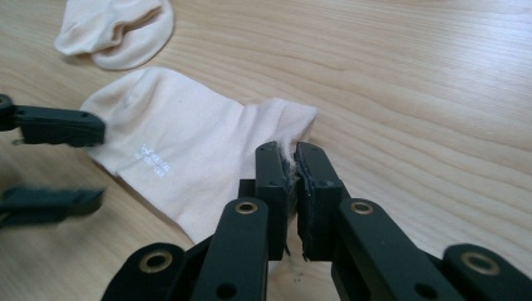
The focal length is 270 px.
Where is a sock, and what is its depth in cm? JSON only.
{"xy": [116, 29], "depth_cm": 21.7}
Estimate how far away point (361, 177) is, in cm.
14.0
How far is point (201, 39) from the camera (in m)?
0.221
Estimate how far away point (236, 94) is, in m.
0.184
